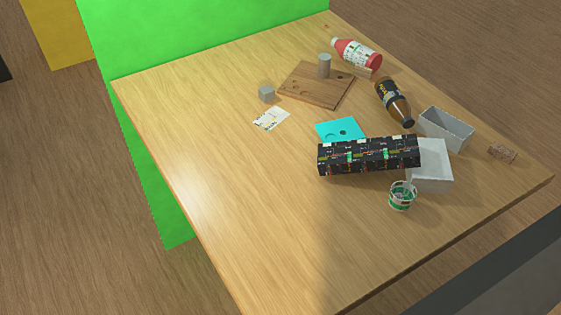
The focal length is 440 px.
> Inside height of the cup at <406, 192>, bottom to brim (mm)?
34mm
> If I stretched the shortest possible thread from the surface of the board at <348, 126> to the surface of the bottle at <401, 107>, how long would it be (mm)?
86mm
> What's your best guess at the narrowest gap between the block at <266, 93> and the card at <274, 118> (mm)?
18mm
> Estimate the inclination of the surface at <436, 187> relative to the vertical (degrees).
0°
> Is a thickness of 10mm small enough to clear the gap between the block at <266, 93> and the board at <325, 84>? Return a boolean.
true
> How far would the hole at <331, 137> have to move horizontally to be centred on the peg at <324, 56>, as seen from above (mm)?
242mm
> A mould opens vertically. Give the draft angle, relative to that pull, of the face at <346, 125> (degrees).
90°
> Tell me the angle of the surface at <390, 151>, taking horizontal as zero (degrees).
14°
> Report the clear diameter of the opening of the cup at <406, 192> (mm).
50mm
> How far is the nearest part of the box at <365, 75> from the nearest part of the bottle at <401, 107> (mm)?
46mm
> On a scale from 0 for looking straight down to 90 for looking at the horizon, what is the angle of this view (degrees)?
43°
